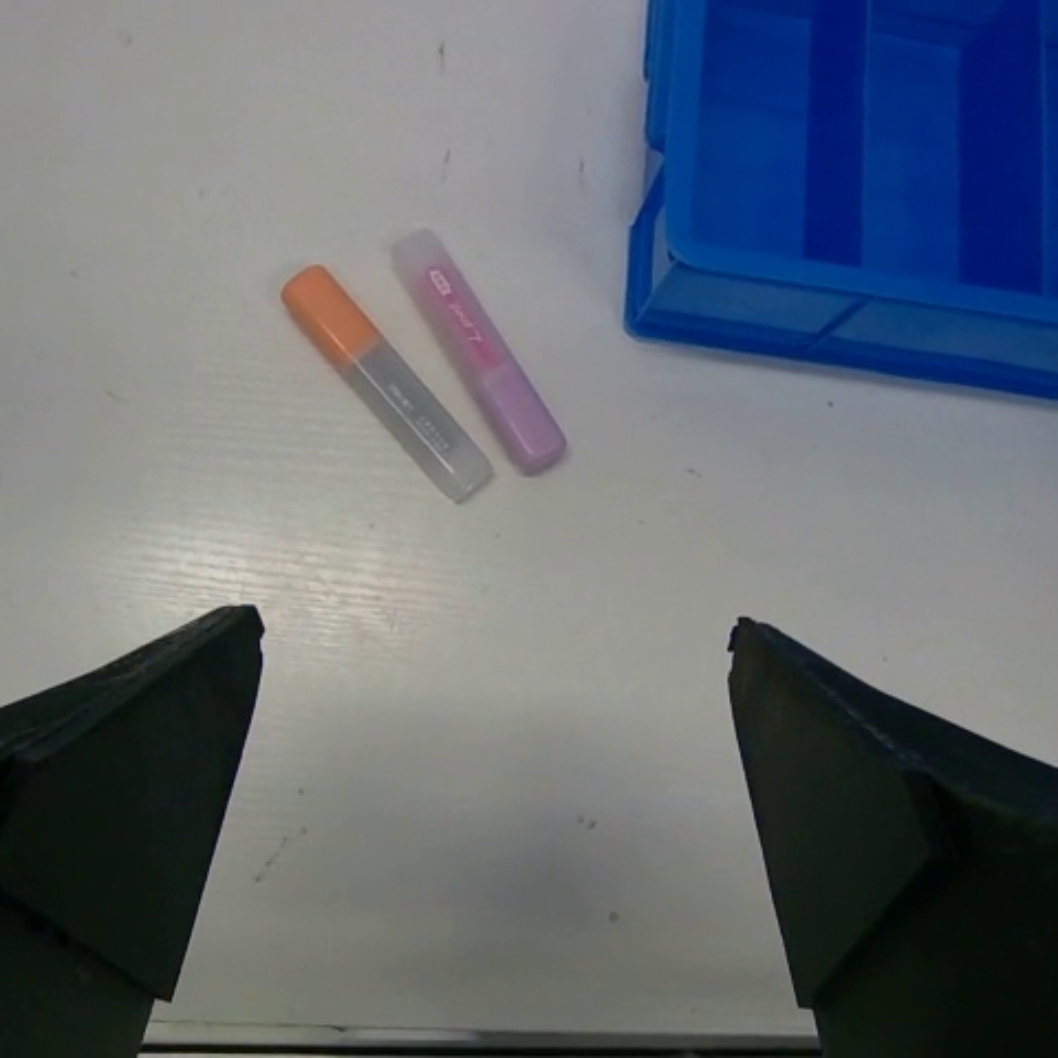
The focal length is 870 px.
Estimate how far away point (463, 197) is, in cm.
39.8
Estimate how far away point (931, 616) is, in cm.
39.9
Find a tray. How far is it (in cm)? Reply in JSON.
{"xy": [878, 325], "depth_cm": 36.8}
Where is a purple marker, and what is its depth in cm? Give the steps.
Location: (477, 351)
Opposite edges: (409, 236), (550, 468)
Size in pixels = sqrt((550 - 409)^2 + (468 - 236)^2) = 271 px
Actual size ≈ 12.0 cm
Depth = focal length * actual size / size in pixels = 870 * 12.0 / 271 = 38.5 cm
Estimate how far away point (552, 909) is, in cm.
35.7
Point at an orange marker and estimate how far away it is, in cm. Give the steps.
Location: (384, 382)
Opposite edges: (294, 276), (476, 491)
Size in pixels = sqrt((476 - 294)^2 + (491 - 276)^2) = 282 px
Actual size ≈ 11.9 cm
Depth = focal length * actual size / size in pixels = 870 * 11.9 / 282 = 36.7 cm
